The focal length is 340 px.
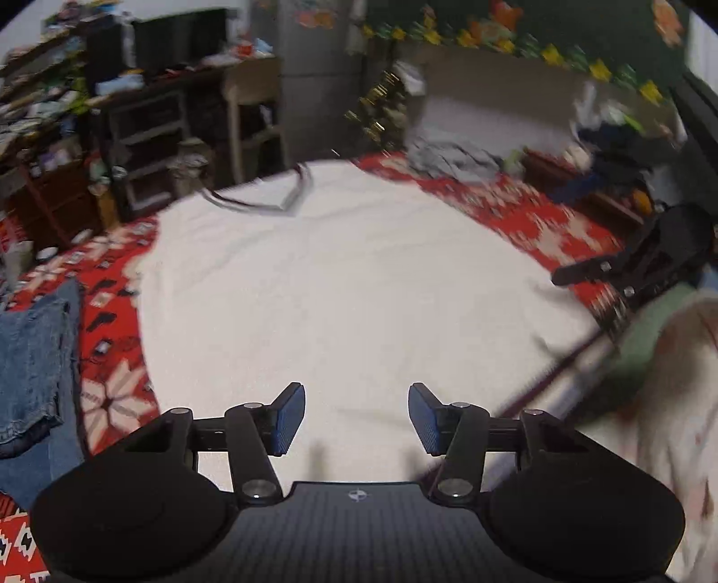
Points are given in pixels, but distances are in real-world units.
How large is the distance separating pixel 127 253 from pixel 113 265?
31 millimetres

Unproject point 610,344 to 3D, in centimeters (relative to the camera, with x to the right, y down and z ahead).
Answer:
(26.1, 3.3, 27.2)

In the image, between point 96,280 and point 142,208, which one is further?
point 142,208

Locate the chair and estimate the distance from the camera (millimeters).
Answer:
(256,80), 960 millimeters

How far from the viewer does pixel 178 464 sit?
6.1cm

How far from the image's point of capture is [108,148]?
1.193 metres

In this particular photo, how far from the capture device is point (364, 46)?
129.4cm

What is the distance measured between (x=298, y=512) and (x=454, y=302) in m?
0.274

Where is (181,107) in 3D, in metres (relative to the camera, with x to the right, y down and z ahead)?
(-1.007, -1.166, 1.437)

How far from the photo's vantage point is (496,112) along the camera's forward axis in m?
1.138

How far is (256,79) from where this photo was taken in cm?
95.3

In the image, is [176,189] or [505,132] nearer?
[505,132]

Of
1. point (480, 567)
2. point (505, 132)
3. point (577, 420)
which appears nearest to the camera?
point (480, 567)

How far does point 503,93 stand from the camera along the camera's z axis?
105.7 cm

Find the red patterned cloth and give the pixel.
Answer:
(530,224)

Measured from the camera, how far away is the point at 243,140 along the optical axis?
1082 mm

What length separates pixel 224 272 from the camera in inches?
13.17

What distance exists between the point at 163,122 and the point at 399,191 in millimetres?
1747

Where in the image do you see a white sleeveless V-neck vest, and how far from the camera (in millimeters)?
(341,287), 317 millimeters

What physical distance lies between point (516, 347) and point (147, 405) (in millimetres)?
311
